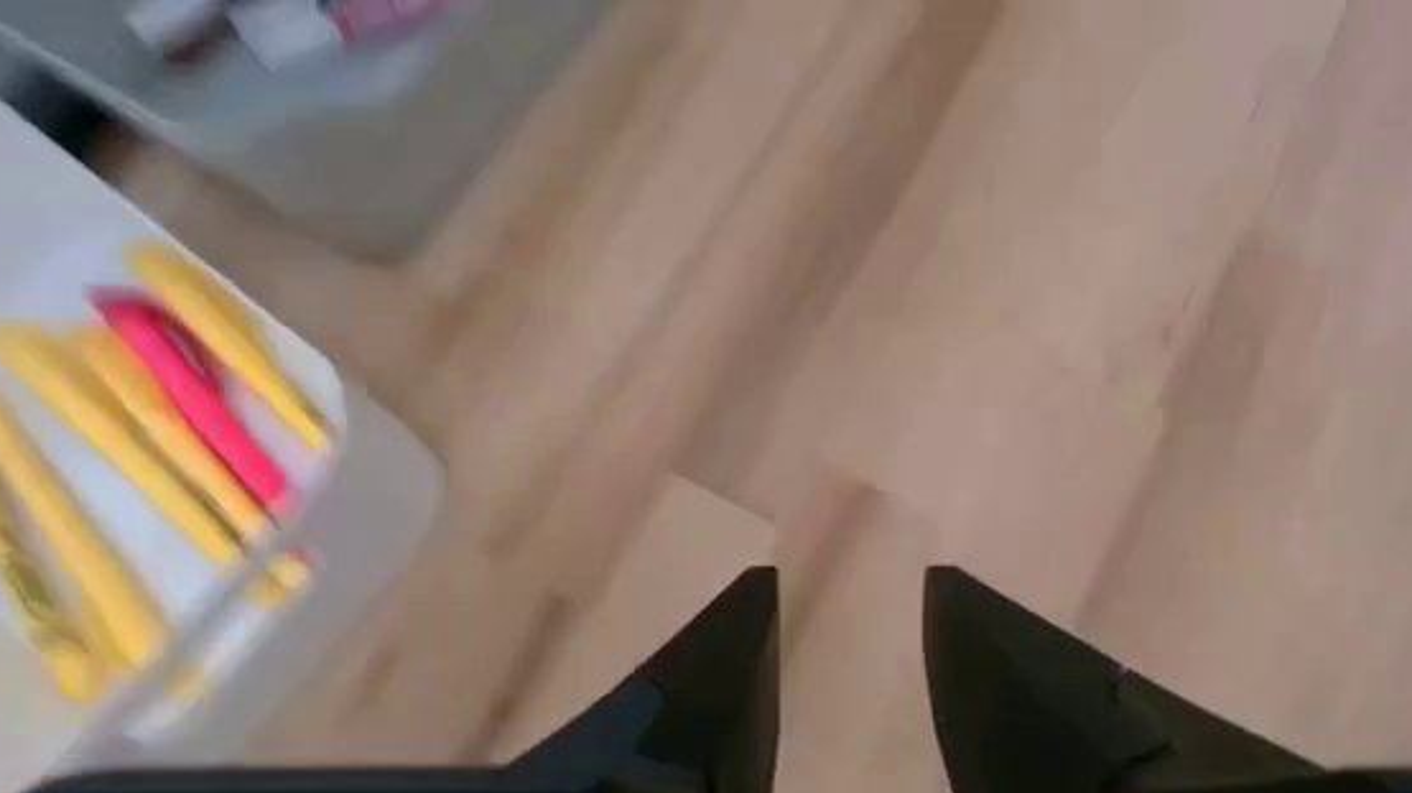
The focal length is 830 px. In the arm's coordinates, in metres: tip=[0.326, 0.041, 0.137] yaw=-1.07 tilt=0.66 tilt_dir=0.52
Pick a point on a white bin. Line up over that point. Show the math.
White bin: at (47, 225)
Where the gripper would land: (827, 678)
Offset right in the image ≈ -0.264 m
Offset up in the image ≈ 0.149 m
Image right, in the arm's axes = (cos(yaw), sin(yaw)) = (cos(-1.07), sin(-1.07)) = (0.480, -0.877)
Image up, in the arm's axes = (-sin(yaw), cos(yaw)) = (0.877, 0.480)
Move = offset right × image right + offset up × image up = -0.264 × (0.480, -0.877) + 0.149 × (0.877, 0.480) = (0.004, 0.303) m
Goal = tip + move = (0.326, 0.041) + (0.004, 0.303) = (0.330, 0.344) m
Distance to move = √(0.004² + 0.303²) = 0.303 m
Already lined up (within 0.02 m)? 0.303 ≥ 0.02, so no
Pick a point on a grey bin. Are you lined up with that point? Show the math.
Grey bin: at (358, 136)
Where the gripper would land: (827, 678)
Offset right in the image ≈ -0.136 m
Offset up in the image ≈ 0.151 m
Image right, in the arm's axes = (cos(yaw), sin(yaw)) = (cos(-1.07), sin(-1.07)) = (0.480, -0.877)
Image up, in the arm's axes = (-sin(yaw), cos(yaw)) = (0.877, 0.480)
Move = offset right × image right + offset up × image up = -0.136 × (0.480, -0.877) + 0.151 × (0.877, 0.480) = (0.067, 0.192) m
Goal = tip + move = (0.326, 0.041) + (0.067, 0.192) = (0.393, 0.233) m
Distance to move = √(0.067² + 0.192²) = 0.203 m
Lined up (within 0.02 m)? 0.203 ≥ 0.02, so no
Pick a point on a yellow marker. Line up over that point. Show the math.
Yellow marker: at (200, 302)
Where the gripper would land: (827, 678)
Offset right in the image ≈ -0.203 m
Offset up in the image ≈ 0.118 m
Image right, in the arm's axes = (cos(yaw), sin(yaw)) = (cos(-1.07), sin(-1.07)) = (0.480, -0.877)
Image up, in the arm's axes = (-sin(yaw), cos(yaw)) = (0.877, 0.480)
Move = offset right × image right + offset up × image up = -0.203 × (0.480, -0.877) + 0.118 × (0.877, 0.480) = (0.006, 0.235) m
Goal = tip + move = (0.326, 0.041) + (0.006, 0.235) = (0.332, 0.276) m
Distance to move = √(0.006² + 0.235²) = 0.235 m
Already lined up (within 0.02 m)? 0.235 ≥ 0.02, so no
